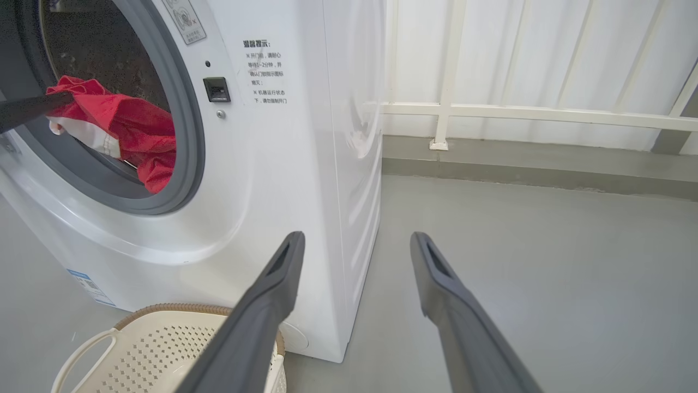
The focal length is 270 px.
Prompt: I need to know if point [482, 25] is closer than 70 in to the camera. Reply YES or NO.
Response: YES.

Prompt: Say the depth of point [266, 66]. Use inches. Digits only.
Response: 7.6

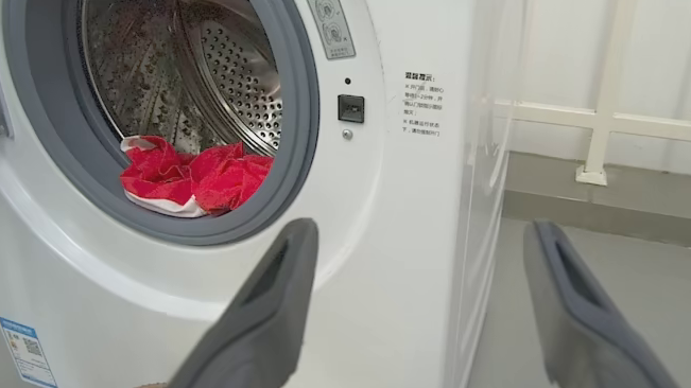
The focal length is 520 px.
Prompt: I need to know if point [331, 381] is closer than 37 in to the camera. Reply YES or NO.
Response: YES.

Prompt: Say the depth of point [364, 315]. Use inches. Digits only.
Response: 18.1

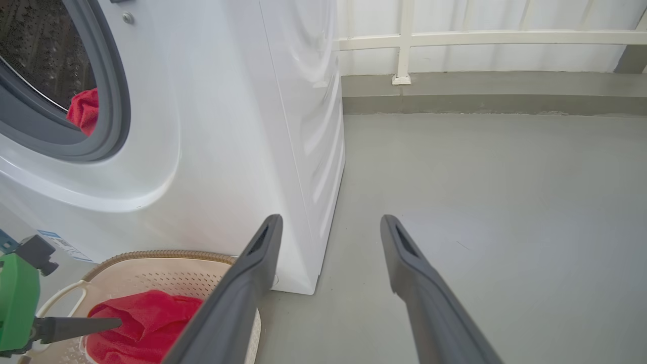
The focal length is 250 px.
Prompt: I need to know if point [338, 222] is closer than 40 in to the camera. Reply YES or NO.
Response: YES.

Prompt: Say the depth of point [524, 28]. Use inches. Digits only.
Response: 29.5

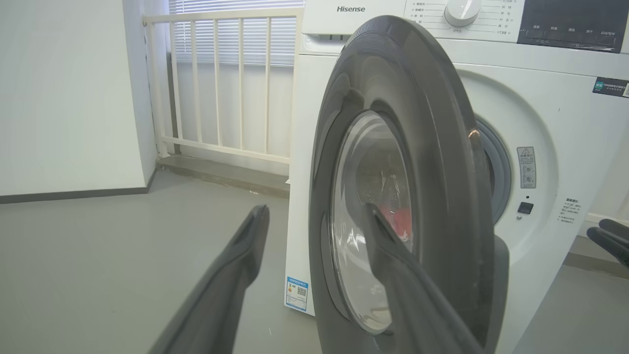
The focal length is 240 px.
Prompt: I need to know if point [160, 77] is closer than 100 in to the camera. Reply YES or NO.
Response: YES.

Prompt: Say the depth of point [57, 91]. Use inches. Digits only.
Response: 42.9

